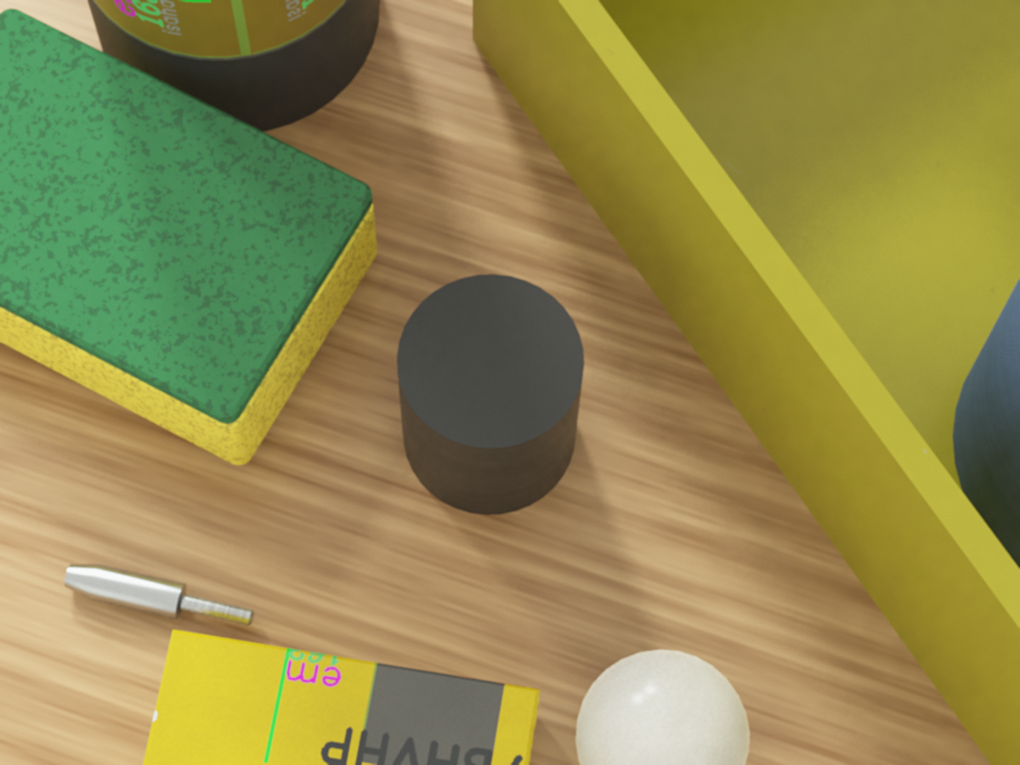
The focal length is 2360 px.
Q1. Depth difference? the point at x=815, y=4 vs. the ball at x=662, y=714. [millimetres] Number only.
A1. 108

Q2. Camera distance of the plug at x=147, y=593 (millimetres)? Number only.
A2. 566

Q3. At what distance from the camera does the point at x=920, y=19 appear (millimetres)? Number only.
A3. 632

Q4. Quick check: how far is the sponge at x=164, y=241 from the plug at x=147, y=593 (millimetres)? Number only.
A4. 85

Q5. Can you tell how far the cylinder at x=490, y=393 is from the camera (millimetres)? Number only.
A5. 542

